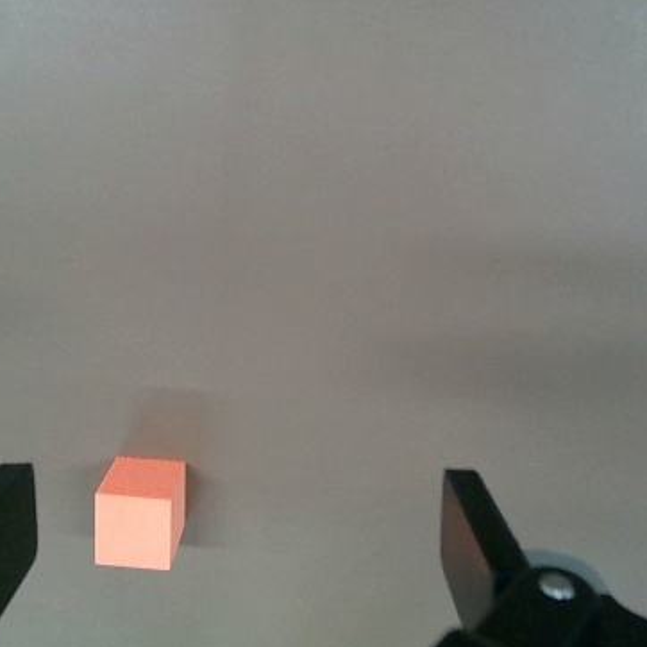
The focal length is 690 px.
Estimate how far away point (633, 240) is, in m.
0.534
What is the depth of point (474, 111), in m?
0.519
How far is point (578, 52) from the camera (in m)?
0.508
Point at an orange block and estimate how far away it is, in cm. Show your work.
Position in the image: (140, 495)
Edges: (140, 458), (140, 567)
Size in pixels = 567 − 458 = 109 px
Actual size ≈ 8.4 cm
Depth = focal length × actual size / size in pixels = 690 × 8.4 / 109 = 53.2 cm
